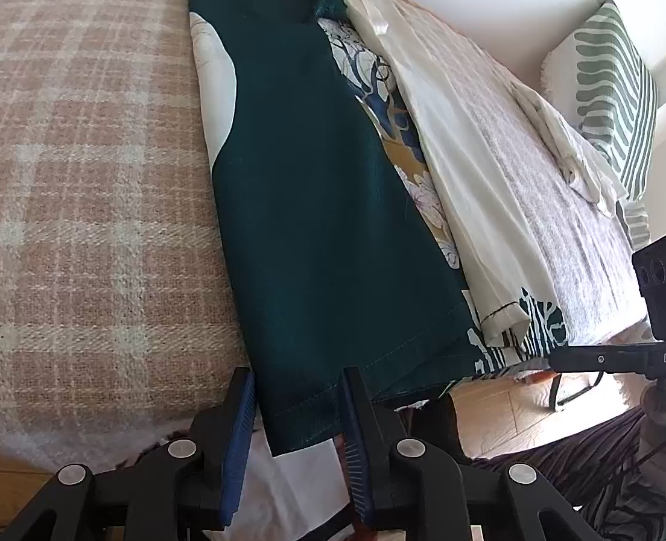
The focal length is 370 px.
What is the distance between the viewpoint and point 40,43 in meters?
0.14

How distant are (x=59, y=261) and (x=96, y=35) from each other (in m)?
0.16

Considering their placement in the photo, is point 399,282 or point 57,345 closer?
point 57,345

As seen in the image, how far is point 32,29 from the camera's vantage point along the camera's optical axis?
0.454 feet

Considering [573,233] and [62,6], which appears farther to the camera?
[573,233]

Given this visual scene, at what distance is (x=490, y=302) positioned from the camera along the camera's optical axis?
7.69 inches

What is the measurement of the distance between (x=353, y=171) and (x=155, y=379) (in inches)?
5.48

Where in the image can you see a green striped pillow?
(608, 81)

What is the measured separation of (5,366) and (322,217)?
14.4 cm

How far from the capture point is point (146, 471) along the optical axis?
0.06 m

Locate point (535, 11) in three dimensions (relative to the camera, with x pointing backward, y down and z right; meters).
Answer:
(-0.657, -0.651, 0.529)

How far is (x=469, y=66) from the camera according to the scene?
1.539ft

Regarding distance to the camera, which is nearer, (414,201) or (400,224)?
(400,224)

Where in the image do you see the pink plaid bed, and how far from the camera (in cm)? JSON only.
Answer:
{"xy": [4, 153], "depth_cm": 10.5}

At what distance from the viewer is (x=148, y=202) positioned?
133 millimetres

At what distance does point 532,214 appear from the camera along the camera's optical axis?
316mm

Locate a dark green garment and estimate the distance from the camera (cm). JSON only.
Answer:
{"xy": [306, 171], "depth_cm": 17.7}

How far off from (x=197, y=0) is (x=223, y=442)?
0.947 feet

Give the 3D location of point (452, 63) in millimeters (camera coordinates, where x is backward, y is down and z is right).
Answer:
(-427, -280, 168)

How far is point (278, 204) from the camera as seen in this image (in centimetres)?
15.9

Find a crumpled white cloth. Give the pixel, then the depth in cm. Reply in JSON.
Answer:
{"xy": [566, 140], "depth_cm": 45.5}
